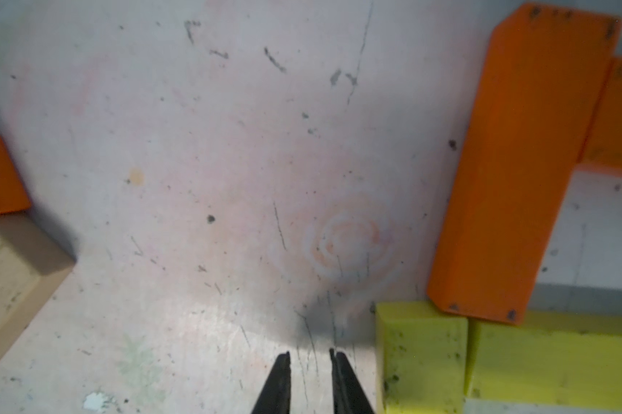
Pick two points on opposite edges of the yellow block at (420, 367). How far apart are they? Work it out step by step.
True size ≈ 3.0 cm
Edges: (382, 367), (465, 367)
Apparent size = 465 − 382 = 83 px
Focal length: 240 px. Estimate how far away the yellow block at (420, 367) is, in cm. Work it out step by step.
Distance = focal length × true size / apparent size = 240 × 3.0 / 83 = 8.7 cm
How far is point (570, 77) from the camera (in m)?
0.07
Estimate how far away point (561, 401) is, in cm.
8.9
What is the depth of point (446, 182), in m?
0.09
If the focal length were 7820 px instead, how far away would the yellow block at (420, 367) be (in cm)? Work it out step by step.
Distance = focal length × true size / apparent size = 7820 × 3.0 / 83 = 282.7 cm
